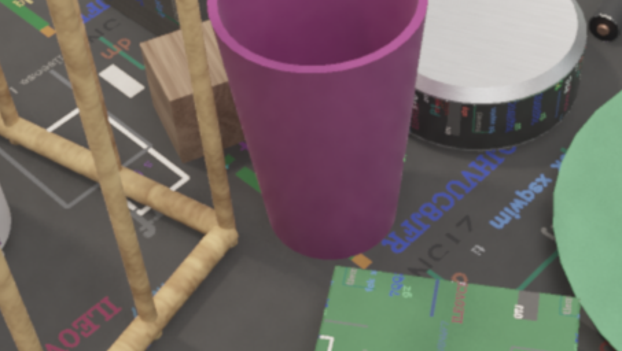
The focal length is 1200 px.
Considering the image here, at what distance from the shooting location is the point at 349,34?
1.394ft

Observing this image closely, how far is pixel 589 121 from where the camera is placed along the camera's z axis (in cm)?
45.9

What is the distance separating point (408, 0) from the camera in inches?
15.39

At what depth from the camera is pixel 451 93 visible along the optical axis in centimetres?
44.8

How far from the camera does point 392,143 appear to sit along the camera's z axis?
399 millimetres

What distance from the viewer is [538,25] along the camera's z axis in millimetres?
467

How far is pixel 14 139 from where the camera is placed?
1.580ft

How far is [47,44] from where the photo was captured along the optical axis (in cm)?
52.8

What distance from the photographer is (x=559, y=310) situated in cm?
38.7
